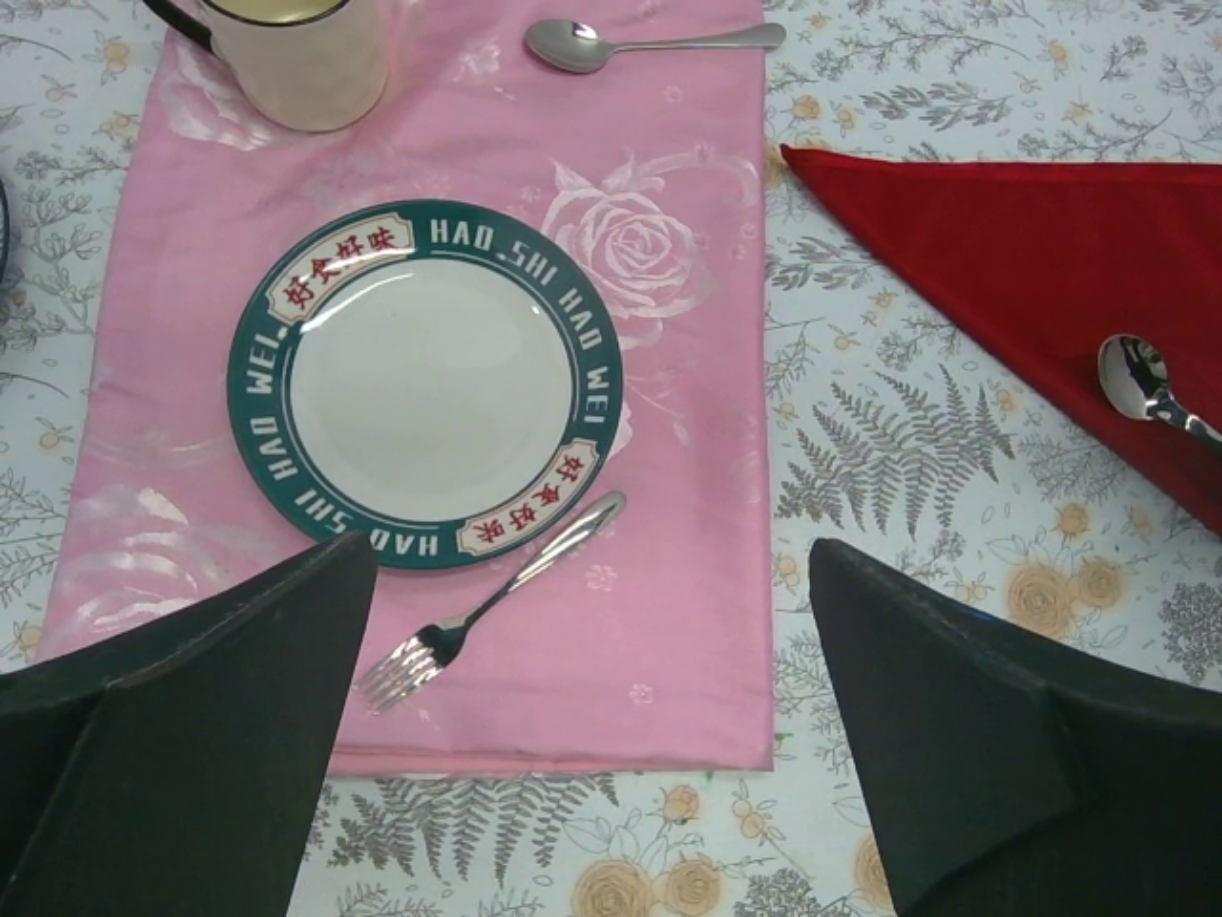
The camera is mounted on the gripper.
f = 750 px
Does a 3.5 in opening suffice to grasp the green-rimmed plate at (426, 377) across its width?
no
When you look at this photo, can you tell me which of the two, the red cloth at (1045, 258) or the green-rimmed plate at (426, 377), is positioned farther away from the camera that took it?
red cloth
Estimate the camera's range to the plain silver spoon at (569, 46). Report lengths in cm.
44.9
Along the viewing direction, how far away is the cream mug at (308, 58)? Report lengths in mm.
374
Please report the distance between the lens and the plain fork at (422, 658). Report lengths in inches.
14.6
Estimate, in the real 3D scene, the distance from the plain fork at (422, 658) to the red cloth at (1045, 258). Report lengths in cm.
45.3
